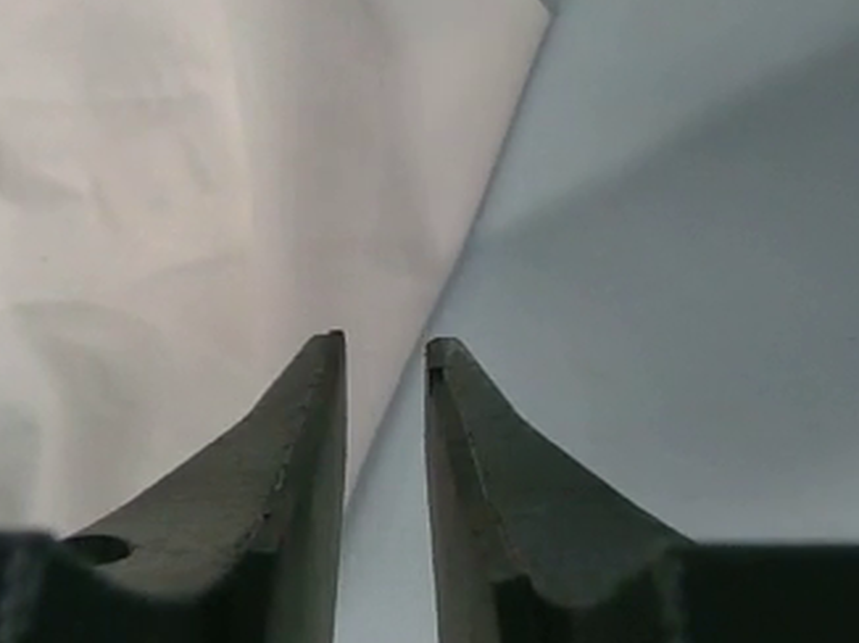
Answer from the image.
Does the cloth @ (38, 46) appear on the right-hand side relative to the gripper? nope
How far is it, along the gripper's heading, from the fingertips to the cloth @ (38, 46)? ~7.3 centimetres
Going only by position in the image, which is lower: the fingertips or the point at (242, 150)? the fingertips
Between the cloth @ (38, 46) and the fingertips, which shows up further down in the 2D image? the fingertips
